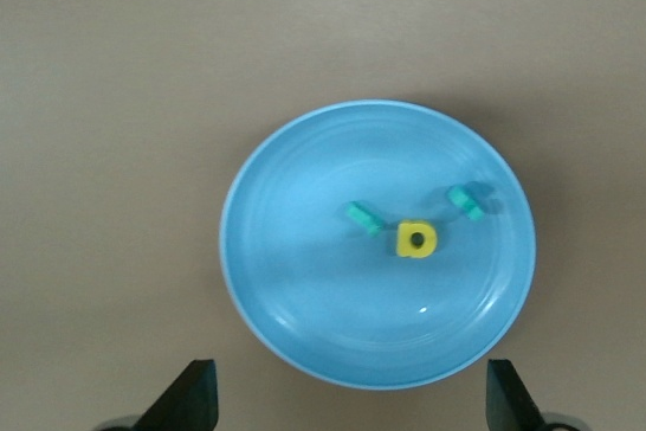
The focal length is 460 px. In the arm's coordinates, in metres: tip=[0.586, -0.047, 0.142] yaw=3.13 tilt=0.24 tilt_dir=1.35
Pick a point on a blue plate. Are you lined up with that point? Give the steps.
Blue plate: pixel (361, 315)
Where the gripper would land: (376, 226)
Error right in the image ≈ -0.013 m
Error up in the image ≈ -0.070 m
Image right, in the arm's axes = (cos(yaw), sin(yaw)) = (cos(3.13), sin(3.13)) = (-1.000, 0.012)
Image up, in the arm's axes = (-sin(yaw), cos(yaw)) = (-0.012, -1.000)
Move = error right * image right + error up * image up = -0.013 * (-1.000, 0.012) + (-0.070) * (-0.012, -1.000) = (0.014, 0.070) m
Target = tip + move = (0.586, -0.047) + (0.014, 0.070) = (0.600, 0.023) m
Length of the move = sqrt(0.014^2 + 0.070^2) = 0.071 m
Lined up (within 0.02 m)? 0.071 >= 0.02, so no
